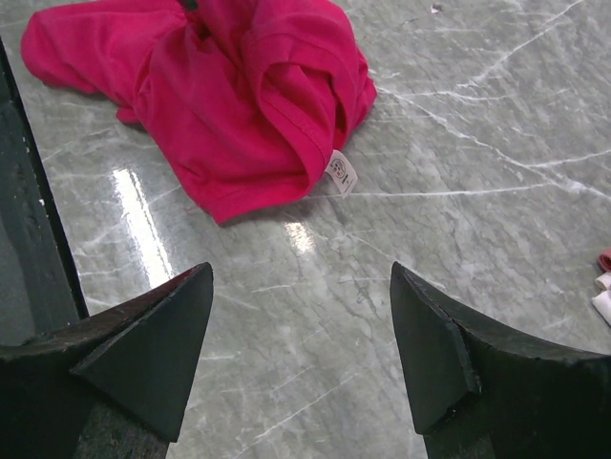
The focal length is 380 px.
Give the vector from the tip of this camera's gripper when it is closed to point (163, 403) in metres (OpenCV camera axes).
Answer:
(-0.036, 0.030, -0.047)

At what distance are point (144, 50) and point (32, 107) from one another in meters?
0.12

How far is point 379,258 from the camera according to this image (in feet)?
1.04

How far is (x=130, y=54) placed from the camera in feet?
1.03

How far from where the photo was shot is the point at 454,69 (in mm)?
381

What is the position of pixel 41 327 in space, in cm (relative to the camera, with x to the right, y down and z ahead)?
(-20.5, 7.5, 28.1)

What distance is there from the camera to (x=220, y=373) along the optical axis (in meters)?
0.28

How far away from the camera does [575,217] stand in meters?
0.34

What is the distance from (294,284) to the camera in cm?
30.7

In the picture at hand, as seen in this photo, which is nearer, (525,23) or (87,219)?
(87,219)

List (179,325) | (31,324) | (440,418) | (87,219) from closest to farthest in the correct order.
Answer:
(440,418), (179,325), (31,324), (87,219)

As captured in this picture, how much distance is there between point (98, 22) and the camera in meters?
0.32

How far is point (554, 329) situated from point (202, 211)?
31.2cm

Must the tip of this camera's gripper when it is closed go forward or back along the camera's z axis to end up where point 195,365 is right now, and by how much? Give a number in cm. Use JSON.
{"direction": "back", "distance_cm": 2.0}

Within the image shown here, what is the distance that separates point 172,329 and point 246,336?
19.2cm

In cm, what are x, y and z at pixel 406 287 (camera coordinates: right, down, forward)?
(3.1, 2.0, 12.4)

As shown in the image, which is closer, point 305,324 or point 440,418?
point 440,418

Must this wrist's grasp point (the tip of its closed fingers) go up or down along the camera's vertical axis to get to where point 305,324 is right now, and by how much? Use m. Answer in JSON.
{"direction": "down", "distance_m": 0.058}

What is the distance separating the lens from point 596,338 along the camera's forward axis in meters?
0.31

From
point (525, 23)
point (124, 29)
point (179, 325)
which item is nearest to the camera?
point (179, 325)

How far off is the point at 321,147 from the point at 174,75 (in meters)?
0.12

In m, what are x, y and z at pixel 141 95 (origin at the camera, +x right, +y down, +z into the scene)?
(-0.135, -0.105, 0.295)

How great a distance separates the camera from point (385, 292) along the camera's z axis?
12.22 inches

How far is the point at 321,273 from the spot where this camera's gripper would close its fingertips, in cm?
16.3

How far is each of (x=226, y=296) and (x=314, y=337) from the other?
7.7 cm

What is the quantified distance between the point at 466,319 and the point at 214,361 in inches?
9.41

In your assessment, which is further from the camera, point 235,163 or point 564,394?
point 235,163
